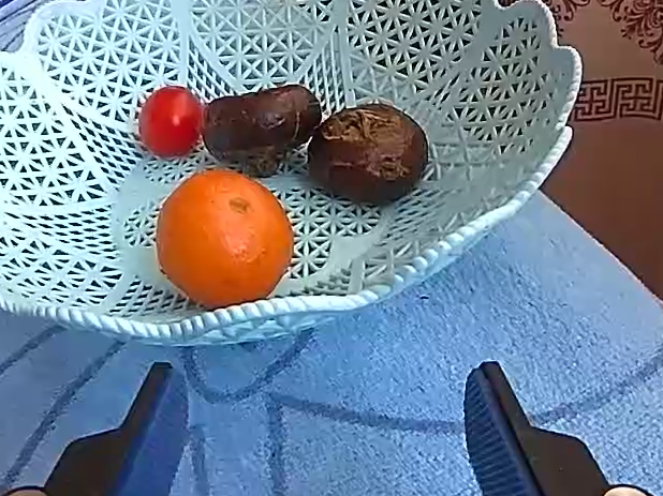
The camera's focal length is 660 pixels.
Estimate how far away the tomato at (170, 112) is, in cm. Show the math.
Real size ≈ 2.8 cm
Edge pixels: (164, 158), (175, 86)
Size in the image = √((175 − 164)² + (158 − 86)²) = 73 px
Depth = focal length × real size ÷ size in the image = 660 × 2.8 ÷ 73 = 25.3 cm
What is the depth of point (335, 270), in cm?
20.2
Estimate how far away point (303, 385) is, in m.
0.170
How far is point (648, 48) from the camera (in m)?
0.598
